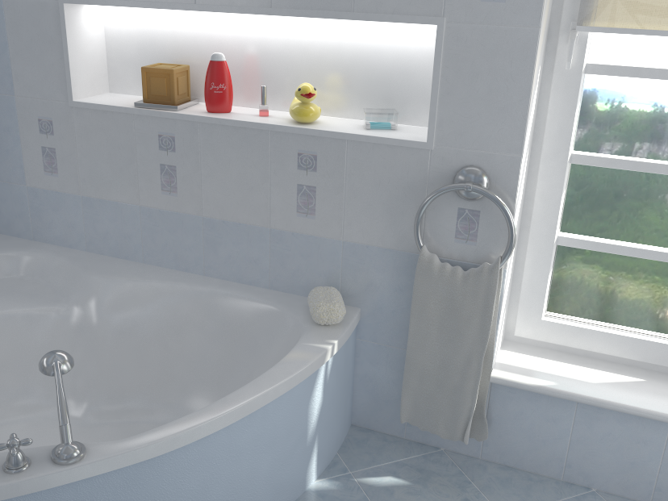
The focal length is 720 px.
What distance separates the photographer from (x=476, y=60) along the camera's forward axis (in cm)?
191

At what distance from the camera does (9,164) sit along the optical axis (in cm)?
265

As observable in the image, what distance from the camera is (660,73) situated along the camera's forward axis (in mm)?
1946

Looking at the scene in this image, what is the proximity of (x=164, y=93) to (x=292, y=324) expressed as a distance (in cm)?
87

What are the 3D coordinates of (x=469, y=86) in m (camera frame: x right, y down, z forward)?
(0.37, -0.44, 1.94)

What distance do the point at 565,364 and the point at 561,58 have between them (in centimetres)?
92

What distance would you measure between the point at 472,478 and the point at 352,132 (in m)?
1.13

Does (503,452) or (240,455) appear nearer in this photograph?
(240,455)

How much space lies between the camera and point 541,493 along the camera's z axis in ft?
7.15

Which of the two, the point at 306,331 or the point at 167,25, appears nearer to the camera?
the point at 306,331

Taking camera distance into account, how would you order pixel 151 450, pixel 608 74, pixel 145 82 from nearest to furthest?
pixel 151 450, pixel 608 74, pixel 145 82

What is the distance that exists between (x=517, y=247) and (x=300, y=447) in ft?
2.98

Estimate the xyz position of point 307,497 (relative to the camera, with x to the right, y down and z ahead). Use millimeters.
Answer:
(-78, 732, 2116)

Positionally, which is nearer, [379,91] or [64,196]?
[379,91]

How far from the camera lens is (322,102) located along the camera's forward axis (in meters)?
2.32

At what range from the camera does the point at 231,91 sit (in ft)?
7.56

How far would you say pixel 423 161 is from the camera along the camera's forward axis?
2059 mm

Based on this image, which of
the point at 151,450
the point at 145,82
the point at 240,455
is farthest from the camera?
the point at 145,82

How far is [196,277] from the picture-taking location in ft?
8.11

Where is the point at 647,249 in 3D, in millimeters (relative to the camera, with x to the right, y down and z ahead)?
(912, -2, 2110)

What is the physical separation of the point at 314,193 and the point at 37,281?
1128 mm

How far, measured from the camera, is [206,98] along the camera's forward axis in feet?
7.55

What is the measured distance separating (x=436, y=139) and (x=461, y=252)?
341mm
